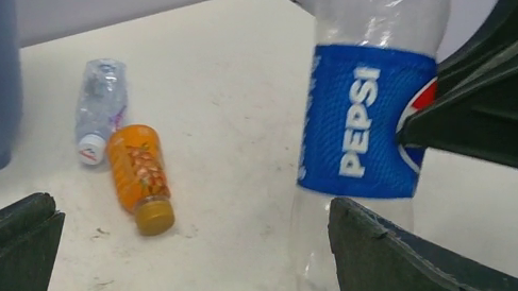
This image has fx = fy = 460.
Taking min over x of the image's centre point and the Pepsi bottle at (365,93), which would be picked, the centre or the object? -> the centre
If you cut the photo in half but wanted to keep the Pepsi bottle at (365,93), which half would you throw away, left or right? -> left
